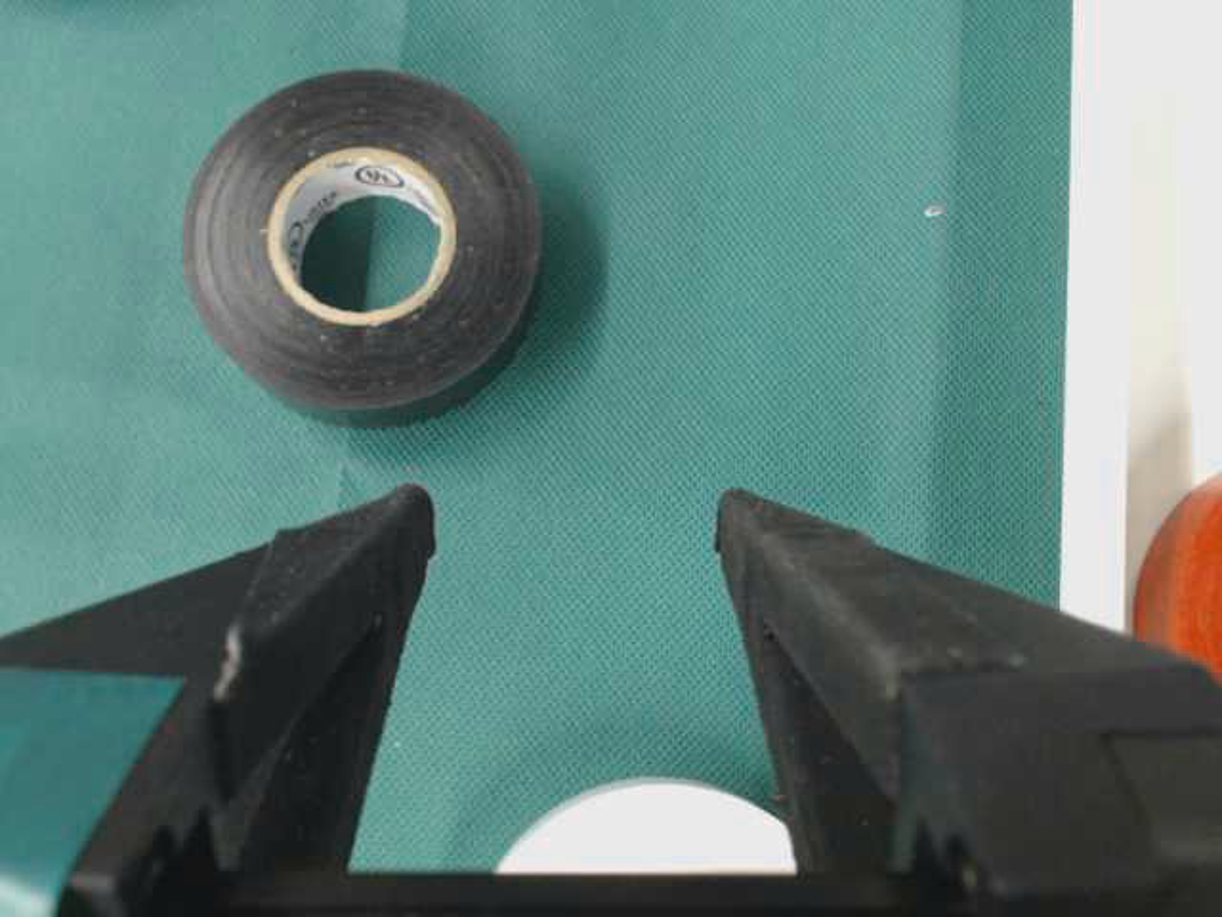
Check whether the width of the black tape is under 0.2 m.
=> yes
